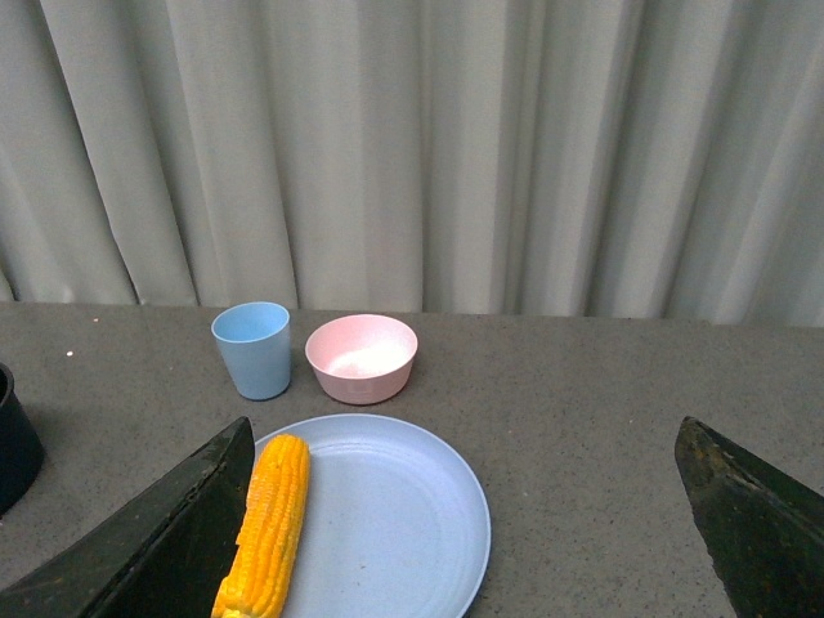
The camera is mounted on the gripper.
Which direction, right or left, would you tug the corn to get it nearer the middle of the image?

Right

In a NumPy image array indexed as img[row, col] with row 0 at the top, is the row index of the corn smaller than that of the cup?

No

For an observer way out past the cup and the corn, facing the camera, which would be the foreground object, the cup or the corn?

The cup

